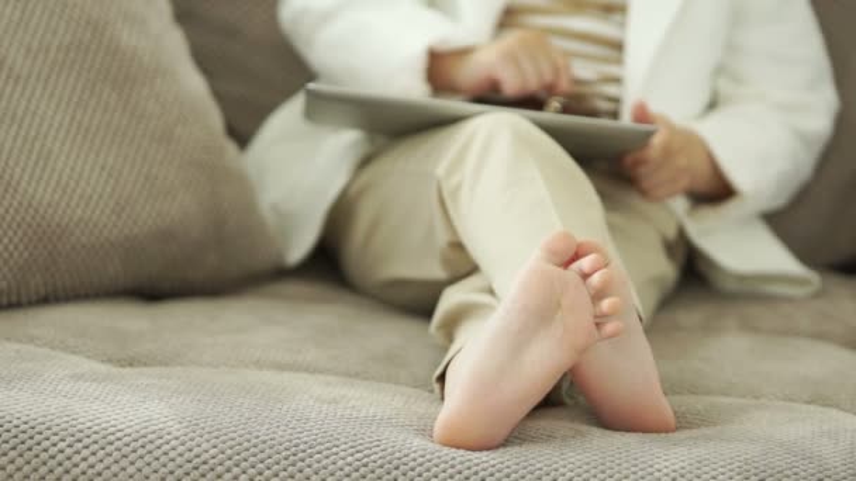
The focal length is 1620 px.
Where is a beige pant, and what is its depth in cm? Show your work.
Position in the image: (486, 221)
Edges: (328, 224), (675, 218)
Size in the image = √((675 - 328)² + (224 - 218)²) = 347 px
Real size ≈ 23.8 cm
Distance = focal length × real size / size in the image = 1620 × 23.8 / 347 = 111.1 cm
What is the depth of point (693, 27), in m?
1.336
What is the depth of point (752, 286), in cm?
132.4
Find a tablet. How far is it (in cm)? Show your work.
Position in the image: (454, 111)
Edges: (307, 100), (645, 139)
Size in the image = √((645 - 307)² + (139 - 100)²) = 340 px
Real size ≈ 24.1 cm
Distance = focal length × real size / size in the image = 1620 × 24.1 / 340 = 114.8 cm
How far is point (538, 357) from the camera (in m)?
0.926
